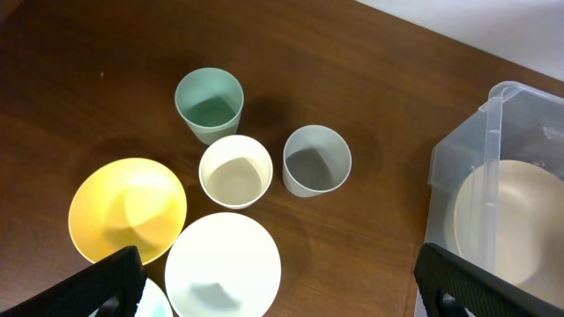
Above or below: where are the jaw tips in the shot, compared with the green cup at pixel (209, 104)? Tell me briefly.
The jaw tips appear below the green cup at pixel (209, 104) in the shot.
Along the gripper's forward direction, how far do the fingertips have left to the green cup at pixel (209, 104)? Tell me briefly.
Approximately 31.0 cm.
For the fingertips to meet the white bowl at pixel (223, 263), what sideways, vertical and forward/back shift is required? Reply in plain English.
7.0 cm to the left, 19.0 cm down and 18.0 cm forward, relative to the hand.
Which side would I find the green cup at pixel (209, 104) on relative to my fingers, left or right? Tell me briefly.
Hmm, left.
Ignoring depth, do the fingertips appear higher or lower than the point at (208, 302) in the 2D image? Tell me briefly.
The fingertips are higher in the 2D image.
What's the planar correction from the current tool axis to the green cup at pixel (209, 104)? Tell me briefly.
Shift 10.0 cm to the left and 3.2 cm down.
